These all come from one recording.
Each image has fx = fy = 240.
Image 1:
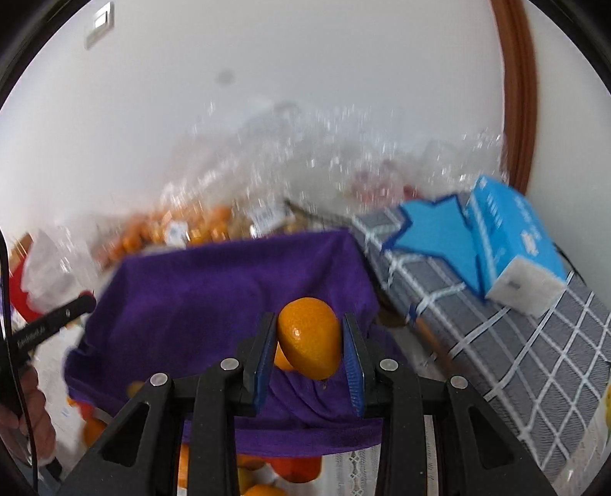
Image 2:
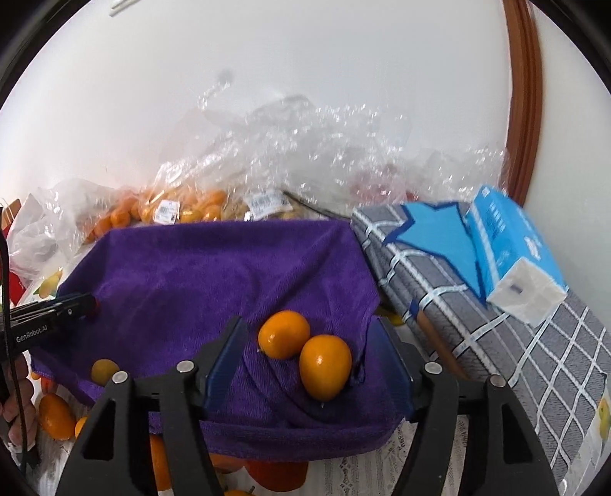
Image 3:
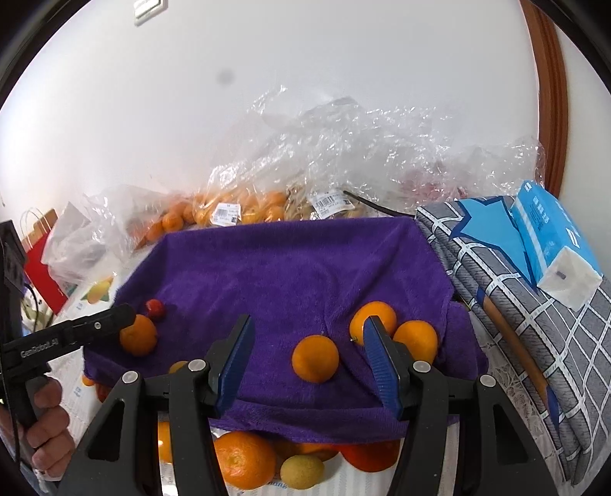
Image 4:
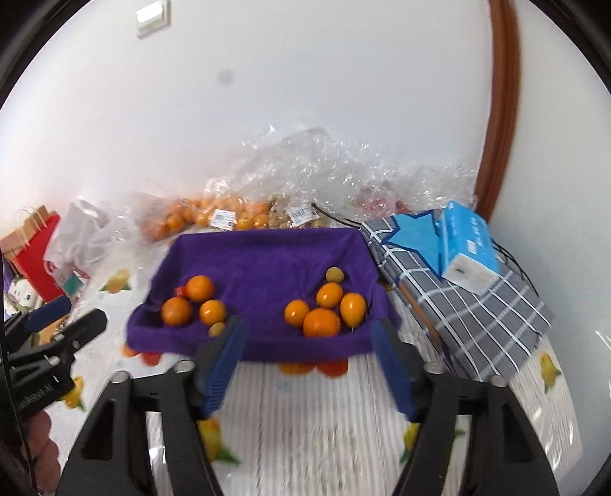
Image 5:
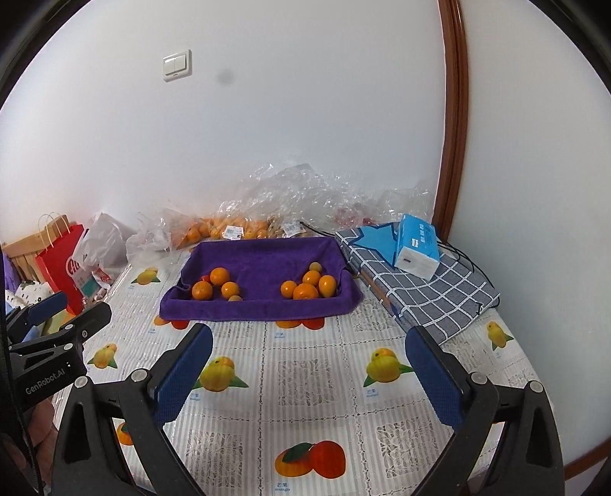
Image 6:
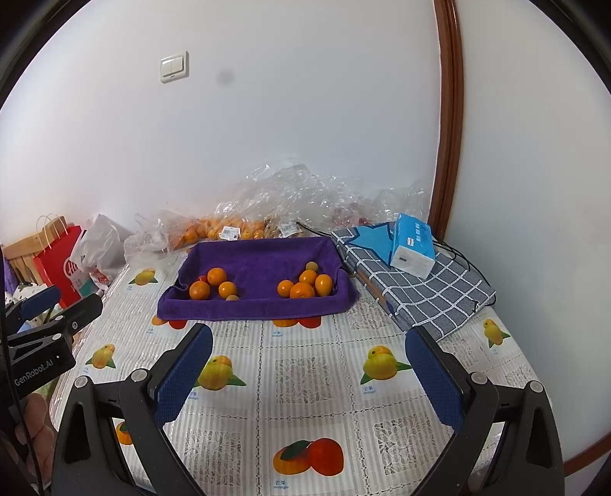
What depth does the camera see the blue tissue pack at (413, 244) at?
That's 44.4 cm.

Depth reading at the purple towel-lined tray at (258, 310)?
38.0 cm, roughly.

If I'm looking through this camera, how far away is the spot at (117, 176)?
58.2 cm, roughly.

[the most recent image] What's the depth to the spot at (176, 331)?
35.9 cm.

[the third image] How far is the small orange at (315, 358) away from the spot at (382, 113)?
~36.8 cm

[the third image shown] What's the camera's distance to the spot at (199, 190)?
40.7 cm or so.

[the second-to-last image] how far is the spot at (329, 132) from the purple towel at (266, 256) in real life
Roughly 37.2 cm.

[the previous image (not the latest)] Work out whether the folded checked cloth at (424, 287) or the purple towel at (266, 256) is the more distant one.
Looks like the purple towel.

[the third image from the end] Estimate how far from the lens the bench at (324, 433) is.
Estimated at 18.7 cm.

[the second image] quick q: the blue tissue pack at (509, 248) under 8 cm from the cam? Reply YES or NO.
NO

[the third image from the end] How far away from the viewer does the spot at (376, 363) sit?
About 24.8 cm.

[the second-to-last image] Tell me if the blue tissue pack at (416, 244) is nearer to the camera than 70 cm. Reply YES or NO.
YES

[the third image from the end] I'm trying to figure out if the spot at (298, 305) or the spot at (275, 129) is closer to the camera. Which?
The spot at (298, 305) is nearer the lens.

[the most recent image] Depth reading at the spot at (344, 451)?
20.0 cm from the camera.

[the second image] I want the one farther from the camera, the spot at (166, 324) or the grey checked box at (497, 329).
The more distant is the spot at (166, 324).

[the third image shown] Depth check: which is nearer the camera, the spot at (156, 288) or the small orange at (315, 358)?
Pretty sure it's the small orange at (315, 358).

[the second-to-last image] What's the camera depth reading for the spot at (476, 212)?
Looks like 55.2 cm.

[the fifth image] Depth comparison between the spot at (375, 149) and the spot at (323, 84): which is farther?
The spot at (375, 149) is further.

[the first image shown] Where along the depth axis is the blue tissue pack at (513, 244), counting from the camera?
The camera is 13.7 cm from the blue tissue pack at (513, 244).

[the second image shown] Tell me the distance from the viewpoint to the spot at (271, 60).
I'd estimate 28.7 cm.

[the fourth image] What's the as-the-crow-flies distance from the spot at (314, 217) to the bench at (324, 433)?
roughly 35.1 cm

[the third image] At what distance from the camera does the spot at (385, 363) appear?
Maybe 7.8 cm.

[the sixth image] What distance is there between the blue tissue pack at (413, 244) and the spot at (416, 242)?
I'd say 1.0 cm.

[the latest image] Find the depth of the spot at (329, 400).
Around 26.2 cm.

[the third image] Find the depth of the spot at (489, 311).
Around 14.5 cm.

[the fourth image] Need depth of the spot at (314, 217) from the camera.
Approximately 43.8 cm.

